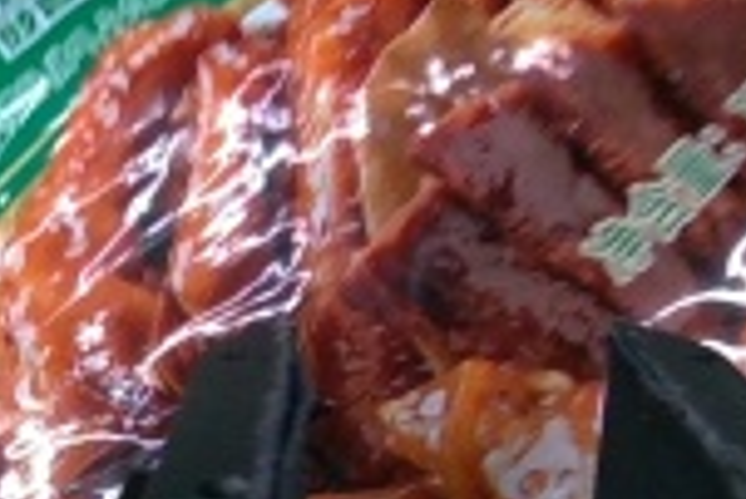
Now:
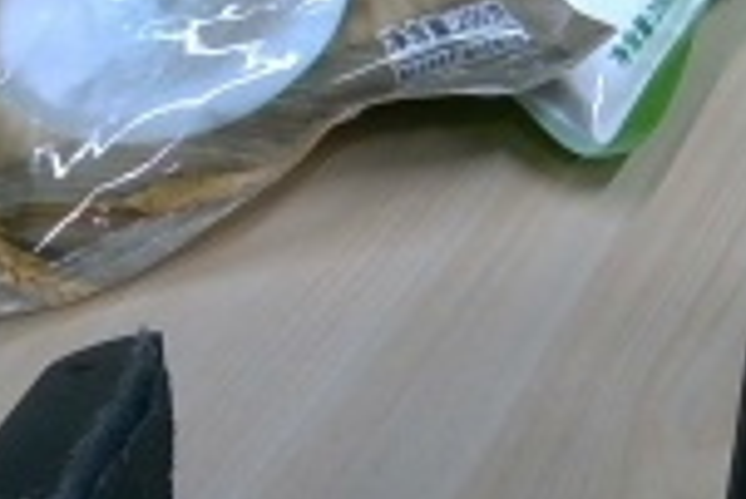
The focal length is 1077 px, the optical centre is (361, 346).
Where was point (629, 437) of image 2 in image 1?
out of view
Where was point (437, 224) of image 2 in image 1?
out of view
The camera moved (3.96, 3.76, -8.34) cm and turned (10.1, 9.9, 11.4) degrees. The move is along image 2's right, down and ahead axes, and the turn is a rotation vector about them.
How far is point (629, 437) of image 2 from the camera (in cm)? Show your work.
In image 1: out of view, so can't triangulate
Depth by eye ≈ 20.6 cm
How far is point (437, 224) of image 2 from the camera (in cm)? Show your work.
In image 1: out of view, so can't triangulate
Depth by eye ≈ 24.2 cm
